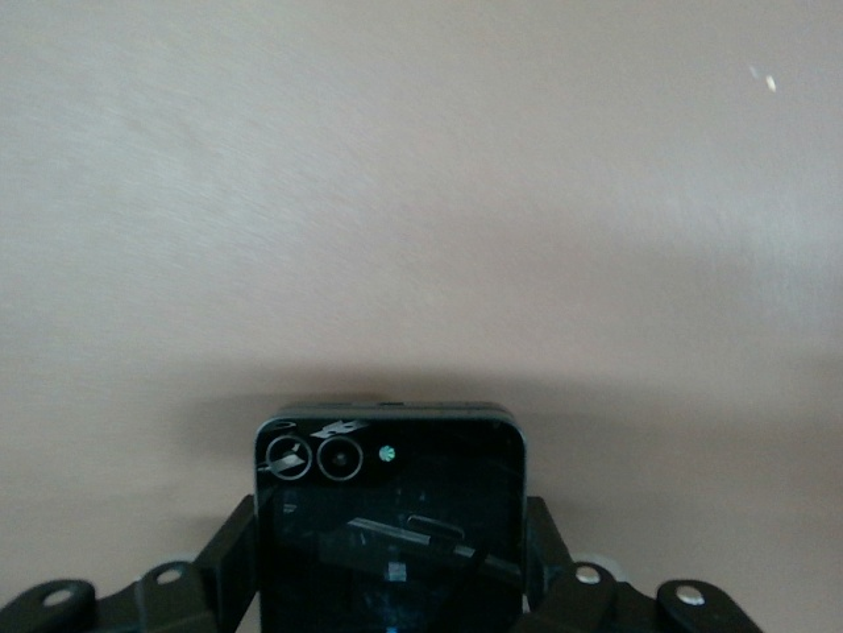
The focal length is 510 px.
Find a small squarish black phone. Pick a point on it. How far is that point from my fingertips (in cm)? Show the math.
Where the fingertips would meet: pixel (393, 515), depth ~ 16.4 cm
Small squarish black phone: pixel (390, 501), depth ~ 13.2 cm
Ahead = object depth - fingertip depth = 13.2 - 16.4 = -3.2 cm
Right of the fingertips ~ 0.1 cm
Down from the fingertips ~ -1.6 cm
Total distance = sqrt(ahead**2 + right**2 + down**2) = sqrt((-3.2)**2 + 0.1**2 + (-1.6)**2) = 3.6 cm
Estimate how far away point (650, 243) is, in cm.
18.9
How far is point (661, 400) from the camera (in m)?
0.19
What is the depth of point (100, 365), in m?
0.16
